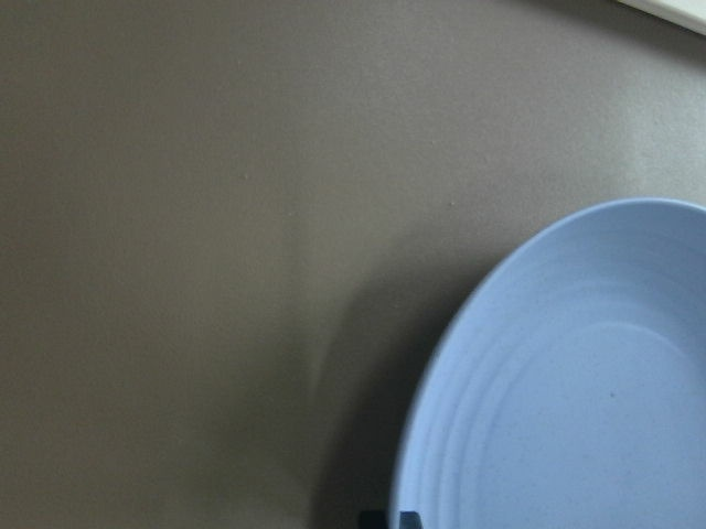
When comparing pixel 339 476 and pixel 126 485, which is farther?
pixel 339 476

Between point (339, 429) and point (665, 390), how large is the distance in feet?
0.458

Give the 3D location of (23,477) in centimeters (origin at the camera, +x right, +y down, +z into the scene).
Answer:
(-8.8, 5.6, 13.6)

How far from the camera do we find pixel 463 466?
0.173m

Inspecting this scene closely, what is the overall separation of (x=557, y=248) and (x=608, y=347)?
5.1cm

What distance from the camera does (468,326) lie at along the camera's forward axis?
0.562 ft

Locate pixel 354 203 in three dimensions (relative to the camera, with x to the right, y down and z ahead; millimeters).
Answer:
(0, -22, 176)

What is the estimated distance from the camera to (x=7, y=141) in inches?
5.55

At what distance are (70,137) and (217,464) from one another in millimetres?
105

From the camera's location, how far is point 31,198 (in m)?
0.142

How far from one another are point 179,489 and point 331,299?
0.239 feet

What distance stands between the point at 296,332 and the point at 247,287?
0.070 feet

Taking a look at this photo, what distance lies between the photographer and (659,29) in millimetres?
236

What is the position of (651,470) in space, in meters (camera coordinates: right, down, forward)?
(0.119, 0.081, 0.204)

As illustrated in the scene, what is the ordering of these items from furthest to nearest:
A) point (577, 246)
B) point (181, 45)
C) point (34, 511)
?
point (577, 246), point (181, 45), point (34, 511)

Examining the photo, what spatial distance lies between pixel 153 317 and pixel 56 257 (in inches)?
1.22

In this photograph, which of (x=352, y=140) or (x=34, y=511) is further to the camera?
(x=352, y=140)

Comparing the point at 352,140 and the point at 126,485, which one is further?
the point at 352,140

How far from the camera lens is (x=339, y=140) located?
0.577 feet

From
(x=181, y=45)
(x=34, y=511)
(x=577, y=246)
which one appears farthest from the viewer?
(x=577, y=246)

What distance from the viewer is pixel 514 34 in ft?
0.677

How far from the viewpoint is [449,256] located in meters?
0.187

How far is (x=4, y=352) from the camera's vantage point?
0.449 feet
